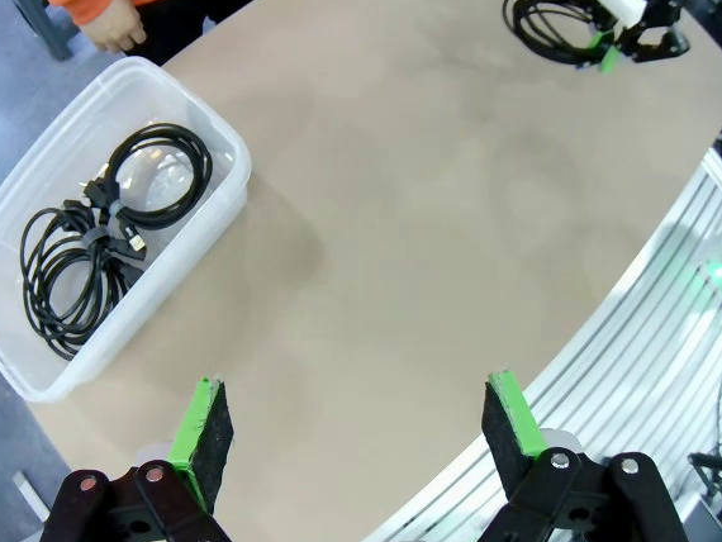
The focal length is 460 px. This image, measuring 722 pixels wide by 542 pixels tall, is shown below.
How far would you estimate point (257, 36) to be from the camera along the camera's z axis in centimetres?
54.0

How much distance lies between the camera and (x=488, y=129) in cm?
52.9

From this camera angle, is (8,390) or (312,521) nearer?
(312,521)

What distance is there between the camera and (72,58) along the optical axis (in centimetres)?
150.4

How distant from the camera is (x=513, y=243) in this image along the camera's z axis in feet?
1.661

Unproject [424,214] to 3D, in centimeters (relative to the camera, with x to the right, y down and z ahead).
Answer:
(7.1, -6.3, 50.7)

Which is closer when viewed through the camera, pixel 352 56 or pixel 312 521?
pixel 312 521

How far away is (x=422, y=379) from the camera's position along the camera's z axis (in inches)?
18.80

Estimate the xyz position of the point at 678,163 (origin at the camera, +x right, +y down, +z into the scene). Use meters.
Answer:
(0.457, -0.153, 0.539)

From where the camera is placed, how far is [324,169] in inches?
20.13

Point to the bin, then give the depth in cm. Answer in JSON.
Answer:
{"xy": [207, 120], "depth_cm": 40.2}

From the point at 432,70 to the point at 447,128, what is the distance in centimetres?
8.5

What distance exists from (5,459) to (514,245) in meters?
1.801

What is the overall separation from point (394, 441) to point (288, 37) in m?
0.508

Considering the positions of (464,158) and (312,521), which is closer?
(312,521)

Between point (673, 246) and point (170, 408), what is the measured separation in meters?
0.807

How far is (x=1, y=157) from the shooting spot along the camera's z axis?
4.681ft

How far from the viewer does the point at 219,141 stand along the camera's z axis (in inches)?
16.50
